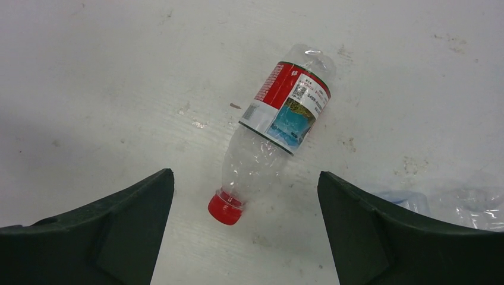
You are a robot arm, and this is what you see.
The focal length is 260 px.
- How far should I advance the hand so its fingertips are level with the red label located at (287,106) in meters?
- 0.075 meters
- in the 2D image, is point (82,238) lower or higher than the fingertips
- Lower
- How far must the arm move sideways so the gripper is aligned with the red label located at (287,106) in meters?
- Right 0.034 meters
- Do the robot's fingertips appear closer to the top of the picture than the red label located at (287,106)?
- No
